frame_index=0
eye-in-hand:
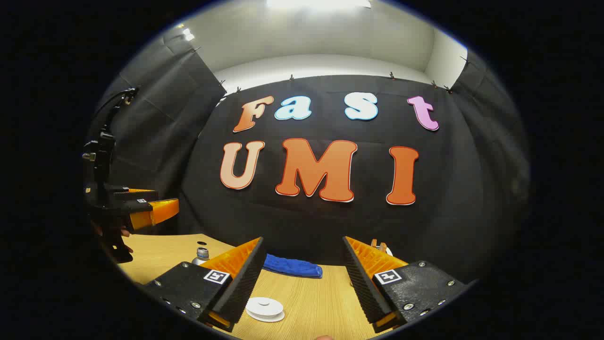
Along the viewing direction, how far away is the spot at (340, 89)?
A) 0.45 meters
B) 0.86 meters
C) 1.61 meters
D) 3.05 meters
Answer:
B
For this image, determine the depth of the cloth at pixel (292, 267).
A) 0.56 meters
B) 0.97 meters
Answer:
A
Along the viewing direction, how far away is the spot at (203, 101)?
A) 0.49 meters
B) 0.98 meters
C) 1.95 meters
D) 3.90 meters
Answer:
B
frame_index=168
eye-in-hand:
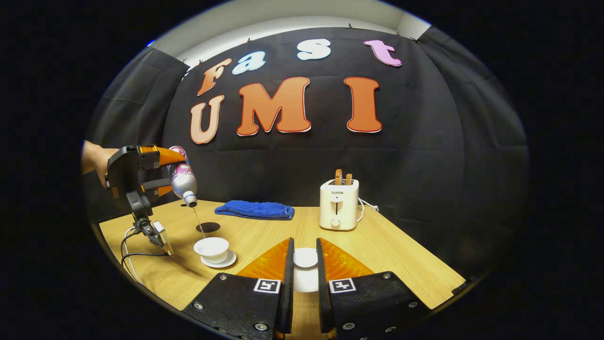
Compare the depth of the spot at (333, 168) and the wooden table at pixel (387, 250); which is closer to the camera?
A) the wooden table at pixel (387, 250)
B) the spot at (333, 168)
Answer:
A
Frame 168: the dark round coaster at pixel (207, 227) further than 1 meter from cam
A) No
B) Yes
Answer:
A
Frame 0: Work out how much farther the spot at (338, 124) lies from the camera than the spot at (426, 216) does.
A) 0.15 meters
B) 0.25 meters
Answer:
B
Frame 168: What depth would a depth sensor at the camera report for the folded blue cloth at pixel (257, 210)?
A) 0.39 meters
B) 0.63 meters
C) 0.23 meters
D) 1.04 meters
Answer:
B
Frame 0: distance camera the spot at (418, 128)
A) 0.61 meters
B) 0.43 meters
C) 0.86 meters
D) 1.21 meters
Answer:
A
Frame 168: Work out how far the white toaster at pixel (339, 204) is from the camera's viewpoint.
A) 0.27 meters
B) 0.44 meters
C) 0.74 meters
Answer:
B
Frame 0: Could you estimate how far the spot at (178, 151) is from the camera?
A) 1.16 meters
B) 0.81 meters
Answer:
B
